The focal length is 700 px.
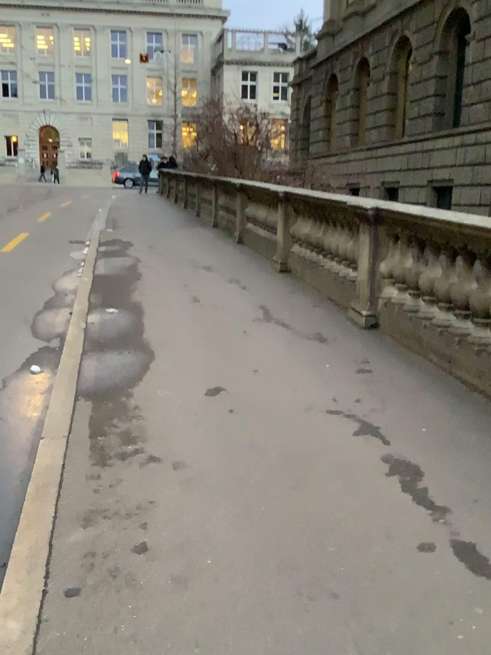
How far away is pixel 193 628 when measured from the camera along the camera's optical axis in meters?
2.27

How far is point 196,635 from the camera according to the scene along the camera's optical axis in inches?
88.1

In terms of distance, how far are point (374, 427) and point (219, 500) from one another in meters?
1.17

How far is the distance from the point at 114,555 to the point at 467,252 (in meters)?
3.14

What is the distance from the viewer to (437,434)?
12.5ft

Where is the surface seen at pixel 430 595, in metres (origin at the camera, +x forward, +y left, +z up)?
(2.45, -0.64, -0.93)

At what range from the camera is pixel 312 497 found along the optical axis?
10.4 ft

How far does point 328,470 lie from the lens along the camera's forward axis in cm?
342

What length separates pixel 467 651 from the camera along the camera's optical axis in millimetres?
2179

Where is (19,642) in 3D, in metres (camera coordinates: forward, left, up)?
(2.21, 0.72, -1.00)

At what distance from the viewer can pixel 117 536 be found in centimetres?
281

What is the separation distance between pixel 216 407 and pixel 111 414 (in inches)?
24.9

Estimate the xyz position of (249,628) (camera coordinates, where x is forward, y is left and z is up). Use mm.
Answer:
(2276, -13, -982)

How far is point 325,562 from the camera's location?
2.65 metres

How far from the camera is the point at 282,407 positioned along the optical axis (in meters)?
4.23
